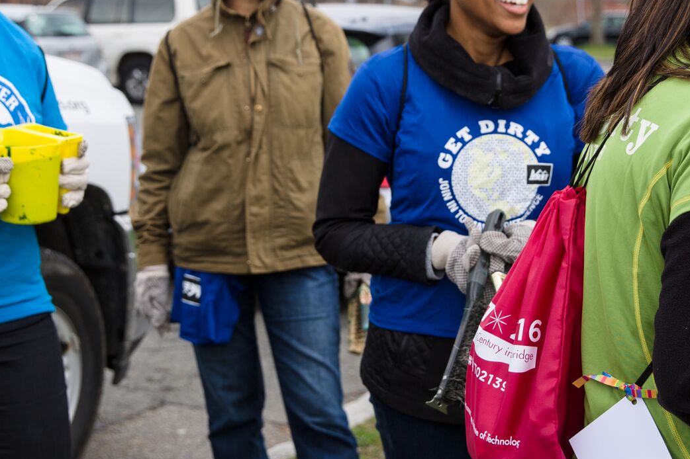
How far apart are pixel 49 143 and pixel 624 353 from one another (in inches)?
59.5

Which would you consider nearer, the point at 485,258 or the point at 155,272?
the point at 485,258

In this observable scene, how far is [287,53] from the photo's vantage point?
3.53m

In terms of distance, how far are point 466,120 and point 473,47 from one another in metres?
0.20

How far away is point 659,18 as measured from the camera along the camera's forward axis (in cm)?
163

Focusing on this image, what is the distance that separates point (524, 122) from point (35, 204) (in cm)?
113

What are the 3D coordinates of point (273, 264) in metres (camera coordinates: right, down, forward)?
(-0.21, 0.10, 3.36)

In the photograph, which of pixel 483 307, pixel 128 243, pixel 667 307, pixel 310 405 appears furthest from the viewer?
pixel 128 243

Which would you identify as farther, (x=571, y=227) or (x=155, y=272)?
(x=155, y=272)

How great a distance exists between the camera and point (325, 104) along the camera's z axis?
140 inches

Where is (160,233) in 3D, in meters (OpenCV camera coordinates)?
(-0.58, 0.01, 3.60)

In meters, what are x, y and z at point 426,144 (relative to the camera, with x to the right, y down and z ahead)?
(0.18, -0.19, 2.48)

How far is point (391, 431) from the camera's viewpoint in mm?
2569

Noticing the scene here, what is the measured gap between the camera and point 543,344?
1709 millimetres

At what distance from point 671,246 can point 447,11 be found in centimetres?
131

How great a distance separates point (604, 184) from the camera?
1624 mm

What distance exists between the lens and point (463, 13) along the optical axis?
258cm

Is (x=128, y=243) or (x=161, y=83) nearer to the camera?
(x=161, y=83)

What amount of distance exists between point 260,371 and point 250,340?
122 millimetres

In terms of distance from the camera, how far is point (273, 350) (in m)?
3.56

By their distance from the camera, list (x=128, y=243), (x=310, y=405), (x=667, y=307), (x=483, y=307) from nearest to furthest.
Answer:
(x=667, y=307)
(x=483, y=307)
(x=310, y=405)
(x=128, y=243)

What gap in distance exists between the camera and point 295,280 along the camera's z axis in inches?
135

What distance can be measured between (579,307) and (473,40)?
1037 millimetres
